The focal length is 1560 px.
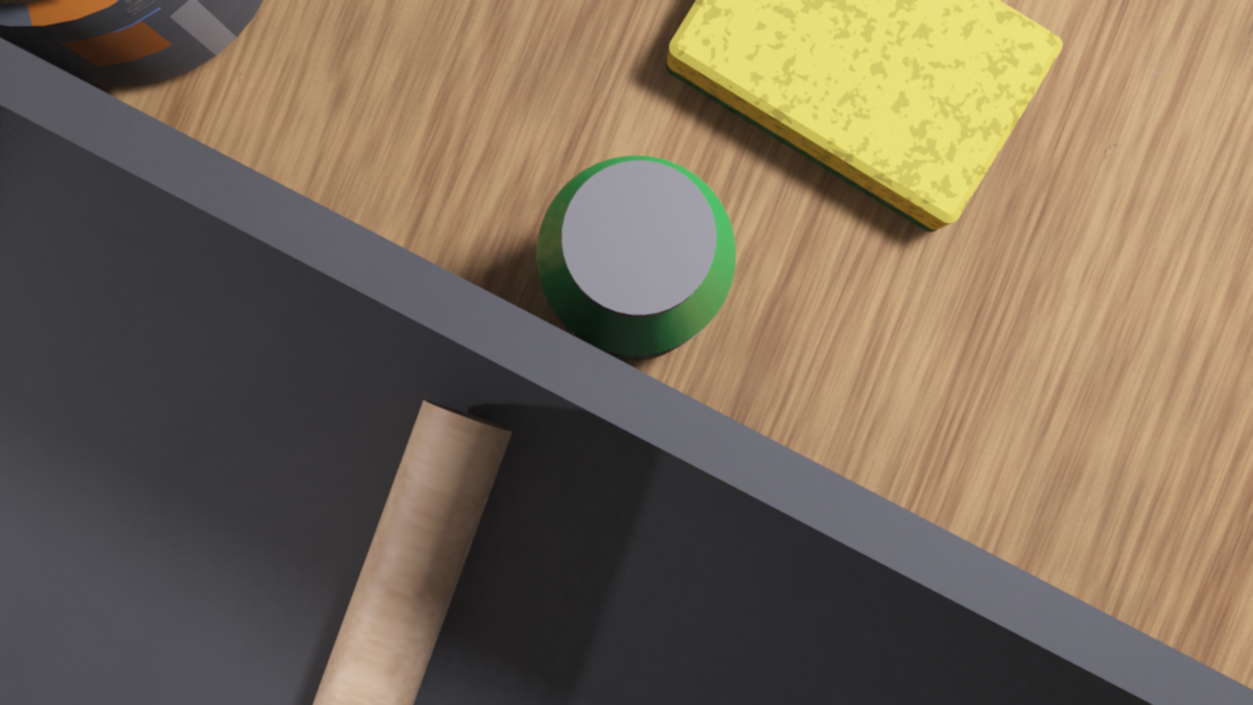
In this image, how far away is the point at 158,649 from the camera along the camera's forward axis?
42.4cm

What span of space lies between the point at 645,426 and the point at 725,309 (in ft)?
0.572

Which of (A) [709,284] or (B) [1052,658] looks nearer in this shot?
(A) [709,284]

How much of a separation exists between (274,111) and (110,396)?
0.296ft

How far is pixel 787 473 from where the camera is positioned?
0.260 m

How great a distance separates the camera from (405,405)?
426 millimetres

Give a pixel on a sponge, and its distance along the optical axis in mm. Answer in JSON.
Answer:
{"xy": [873, 87], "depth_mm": 405}

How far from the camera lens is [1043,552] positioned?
43.0cm

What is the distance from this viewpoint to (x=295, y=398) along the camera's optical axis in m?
0.426

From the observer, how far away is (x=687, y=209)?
302 millimetres

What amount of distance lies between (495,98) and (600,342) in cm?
12.0

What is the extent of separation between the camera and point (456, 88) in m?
0.431

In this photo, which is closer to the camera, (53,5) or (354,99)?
(53,5)

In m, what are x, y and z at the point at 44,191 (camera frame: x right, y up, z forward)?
(-0.160, 0.044, 0.427)

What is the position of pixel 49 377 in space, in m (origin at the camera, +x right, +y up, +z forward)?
(-0.158, -0.007, 0.426)

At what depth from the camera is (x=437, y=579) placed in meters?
0.402

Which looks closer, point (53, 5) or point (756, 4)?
point (53, 5)
